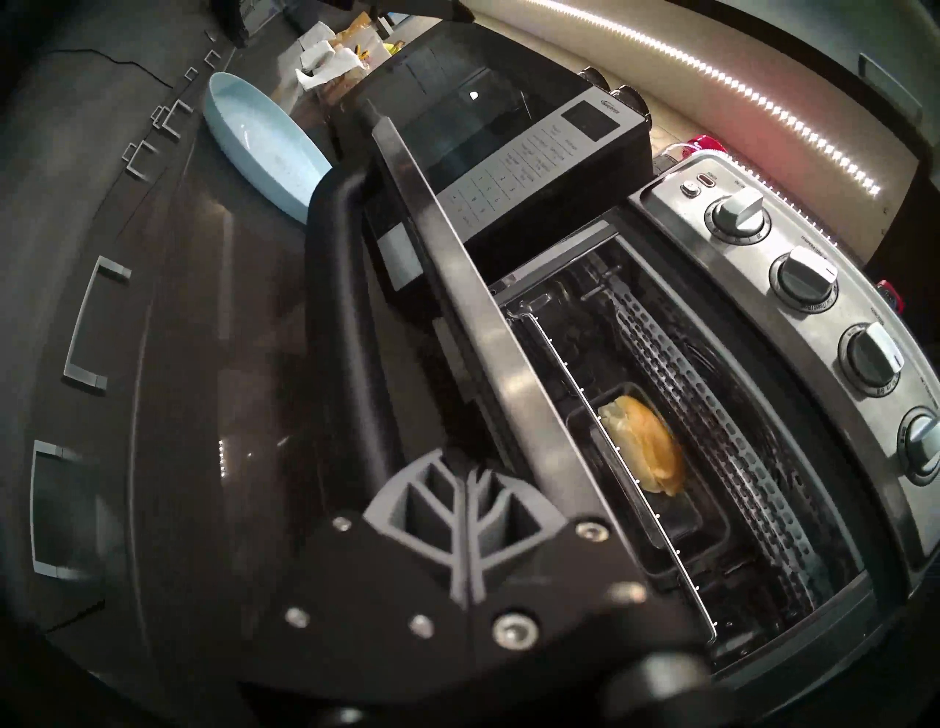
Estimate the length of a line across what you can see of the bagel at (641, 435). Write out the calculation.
Actual size ≈ 9.3 cm
Edges: (618, 397), (677, 494)
Apparent size = √((677 - 618)² + (494 - 397)²) = 114 px
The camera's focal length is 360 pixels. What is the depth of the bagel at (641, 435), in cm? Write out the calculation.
Depth = focal length · actual size / apparent size = 360 · 9.3 / 114 = 29.4 cm
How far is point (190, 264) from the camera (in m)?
0.16
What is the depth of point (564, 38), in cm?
93.5
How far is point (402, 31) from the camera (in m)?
1.61
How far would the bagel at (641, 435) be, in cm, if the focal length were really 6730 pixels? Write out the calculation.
Depth = focal length · actual size / apparent size = 6730 · 9.3 / 114 = 549.0 cm
